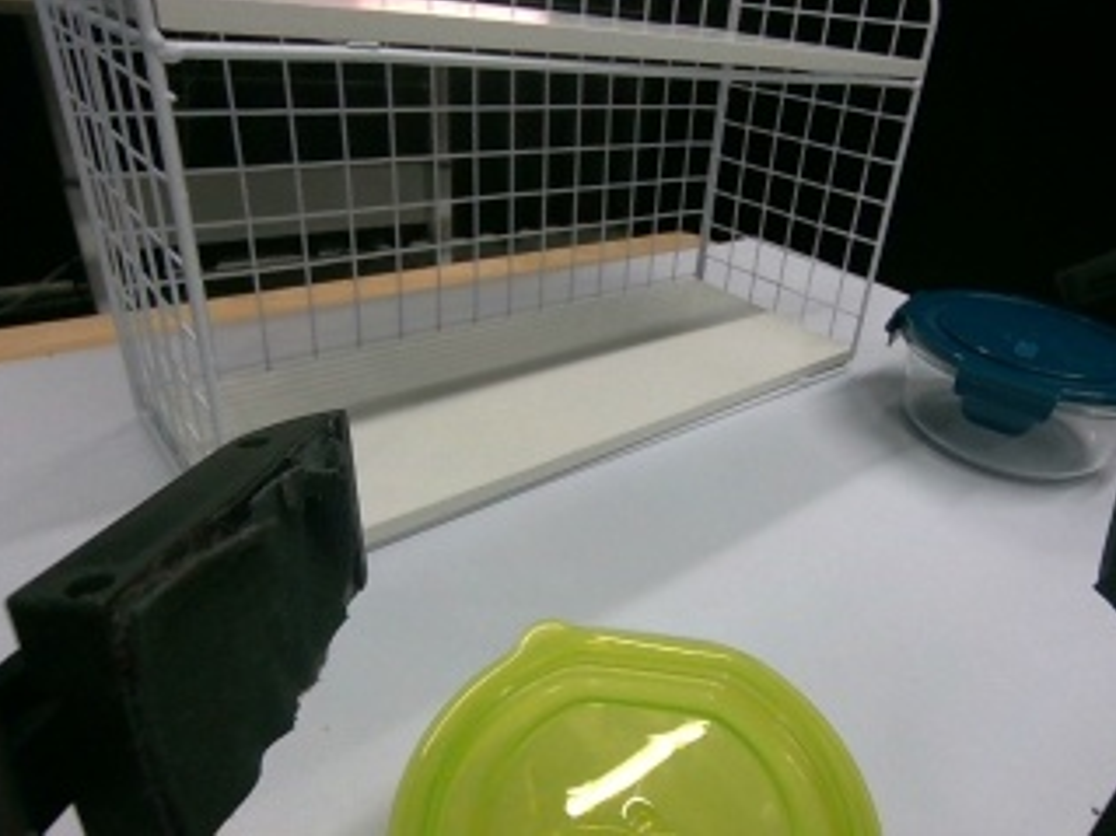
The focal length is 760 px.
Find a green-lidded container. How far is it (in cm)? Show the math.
Position in the image: (620, 732)
Endpoints: (432, 729), (830, 729)
Span in the image = 830 - 432 = 398 px
Physical span ~ 9.7 cm
Distance from the camera = focal length * physical span / span in the image = 760 * 9.7 / 398 = 18.5 cm
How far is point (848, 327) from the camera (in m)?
0.60
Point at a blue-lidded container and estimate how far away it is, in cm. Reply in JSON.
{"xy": [1033, 390], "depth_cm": 40.1}
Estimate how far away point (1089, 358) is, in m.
0.43
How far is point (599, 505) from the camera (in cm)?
36.0
